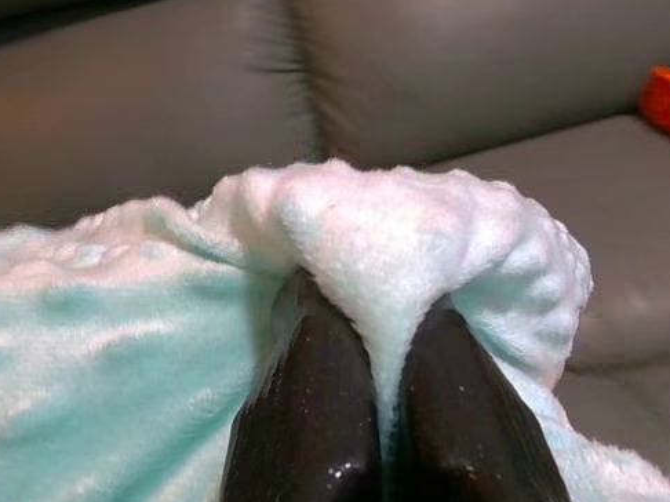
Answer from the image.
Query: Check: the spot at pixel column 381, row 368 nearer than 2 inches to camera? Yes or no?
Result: No.
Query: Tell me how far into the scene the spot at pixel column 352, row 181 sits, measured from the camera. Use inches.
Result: Roughly 4 inches.
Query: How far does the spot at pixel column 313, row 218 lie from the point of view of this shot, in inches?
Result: Roughly 3 inches.
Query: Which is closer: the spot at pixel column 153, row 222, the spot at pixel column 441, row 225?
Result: The spot at pixel column 441, row 225.
